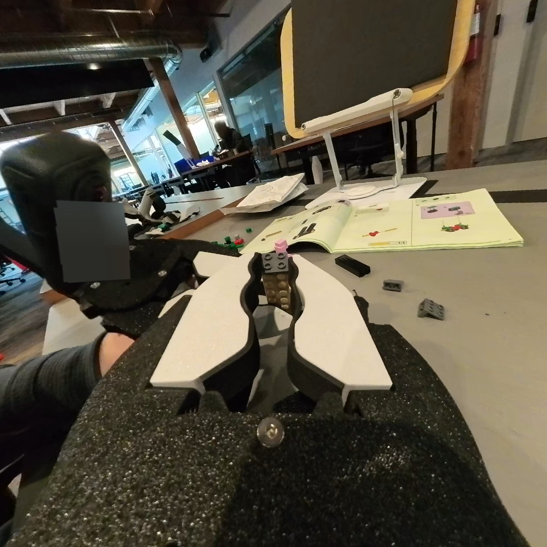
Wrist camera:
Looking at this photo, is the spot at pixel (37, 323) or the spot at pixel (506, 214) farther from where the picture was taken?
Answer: The spot at pixel (37, 323)
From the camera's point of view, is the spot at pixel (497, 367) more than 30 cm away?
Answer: No
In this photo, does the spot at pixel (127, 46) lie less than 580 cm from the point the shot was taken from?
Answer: Yes
